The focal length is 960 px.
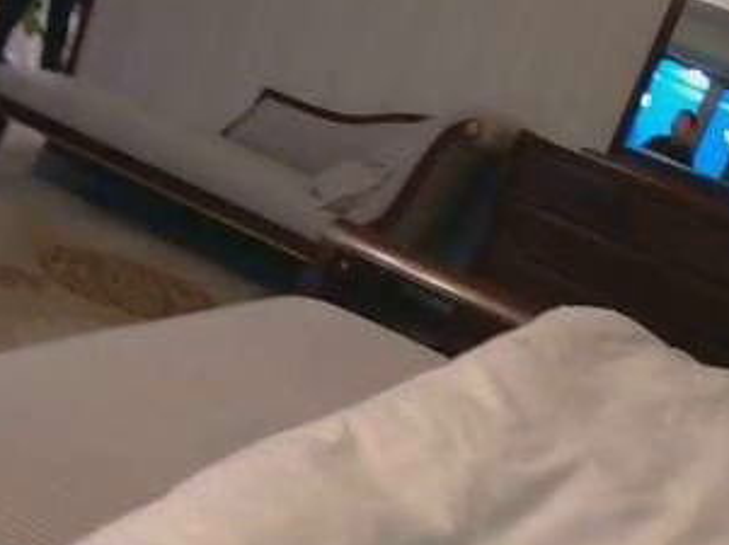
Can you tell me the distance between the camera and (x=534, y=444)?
2.662 ft

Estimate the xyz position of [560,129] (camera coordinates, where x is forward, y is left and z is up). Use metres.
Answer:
(3.673, -0.751, 0.538)

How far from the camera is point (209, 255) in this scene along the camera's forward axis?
12.032 ft

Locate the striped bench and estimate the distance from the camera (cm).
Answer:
[107, 398], 108.4 cm

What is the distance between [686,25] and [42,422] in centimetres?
307.4

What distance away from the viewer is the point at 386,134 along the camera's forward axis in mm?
3814

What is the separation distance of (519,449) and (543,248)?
8.182ft

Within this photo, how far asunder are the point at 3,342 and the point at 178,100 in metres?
2.183

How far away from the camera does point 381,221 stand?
125.36 inches

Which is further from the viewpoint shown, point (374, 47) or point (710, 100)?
point (374, 47)

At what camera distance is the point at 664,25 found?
3.488 m

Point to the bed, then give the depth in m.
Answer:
(613, 483), 0.818 m

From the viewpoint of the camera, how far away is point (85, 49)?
4.396 m

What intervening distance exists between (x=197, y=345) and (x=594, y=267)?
6.750ft

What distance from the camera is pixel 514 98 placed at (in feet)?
12.243

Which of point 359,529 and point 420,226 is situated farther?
point 420,226

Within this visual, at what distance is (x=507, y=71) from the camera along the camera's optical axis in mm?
3735

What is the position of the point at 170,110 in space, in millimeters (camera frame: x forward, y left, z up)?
(4265, 824, 687)

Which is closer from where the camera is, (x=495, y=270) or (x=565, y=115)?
(x=495, y=270)
